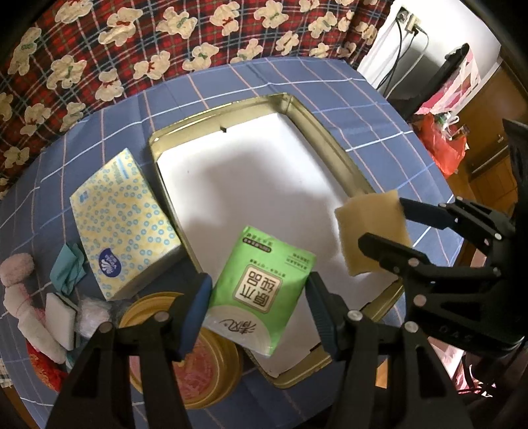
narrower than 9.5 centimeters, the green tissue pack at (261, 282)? yes
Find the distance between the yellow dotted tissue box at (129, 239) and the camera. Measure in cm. 14.5 centimeters
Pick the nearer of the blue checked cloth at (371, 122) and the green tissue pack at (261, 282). the green tissue pack
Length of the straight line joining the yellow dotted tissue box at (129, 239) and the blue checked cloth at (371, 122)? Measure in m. 0.431 meters
